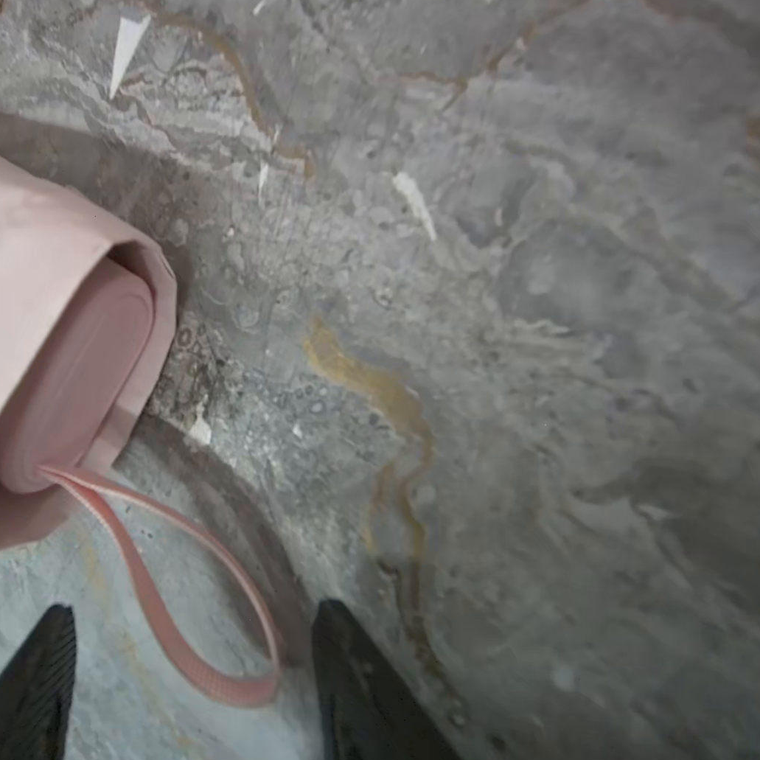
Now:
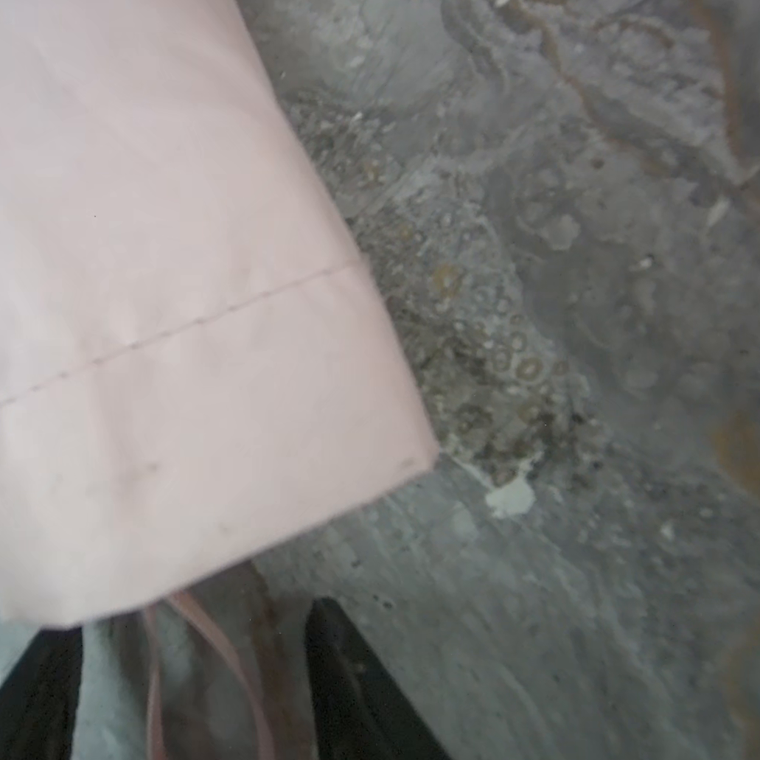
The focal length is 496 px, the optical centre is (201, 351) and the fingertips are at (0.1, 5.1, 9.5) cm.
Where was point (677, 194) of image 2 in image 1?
[235, 175]
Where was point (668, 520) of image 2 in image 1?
[295, 422]
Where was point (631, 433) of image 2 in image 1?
[254, 362]
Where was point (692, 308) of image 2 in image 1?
[266, 253]
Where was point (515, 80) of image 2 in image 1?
[130, 142]
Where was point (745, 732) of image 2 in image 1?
[393, 584]
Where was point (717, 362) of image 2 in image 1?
[292, 287]
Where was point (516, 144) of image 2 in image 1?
[140, 185]
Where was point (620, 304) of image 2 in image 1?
[223, 269]
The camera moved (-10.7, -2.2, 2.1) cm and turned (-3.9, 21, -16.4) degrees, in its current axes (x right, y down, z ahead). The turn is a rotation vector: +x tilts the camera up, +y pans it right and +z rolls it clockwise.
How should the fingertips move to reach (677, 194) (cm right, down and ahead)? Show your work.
Same point in image 1: (235, 175)
Lens distortion: small
With the camera's turn undone = (235, 175) rotated by (3.9, -21, 16.4) degrees = (107, 122)
Disparity in x = 107 - 677 = -570 px
Pixels from centre = 107 - 201 = -94 px
Depth = (focal length × move right - pixels from centre × move ahead) / disparity = (496 × (-10.7) - (-94) × 2.1) / (-570) = (-5307.2 - (-197.4)) / (-570) = -5109.8 / (-570) = 9.0 cm
Right of the camera ≈ 8.7 cm
Down from the camera ≈ -2.7 cm
Offset = (right, down, depth) - fingertips = (8.7, -2.7, 9.0) - (0.1, 5.1, 9.5) = (8.6, -7.8, -0.5) cm
Would closing now pinch that exact spot? no
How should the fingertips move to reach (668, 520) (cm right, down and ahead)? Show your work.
Same point in image 1: (295, 422)
Lens distortion: small
With the camera's turn undone = (295, 422) rotated by (3.9, -21, 16.4) degrees = (94, 386)
Disparity in x = 94 - 668 = -574 px
Pixels from centre = 94 - 201 = -107 px
Depth = (focal length × move right - pixels from centre × move ahead) / disparity = (496 × (-10.7) - (-107) × 2.1) / (-574) = (-5307.2 - (-224.7)) / (-574) = -5082.5 / (-574) = 8.9 cm
Right of the camera ≈ 8.4 cm
Down from the camera ≈ 2.8 cm
Offset = (right, down, depth) - fingertips = (8.4, 2.8, 8.9) - (0.1, 5.1, 9.5) = (8.3, -2.3, -0.6) cm
Would closing now pinch that exact spot? no
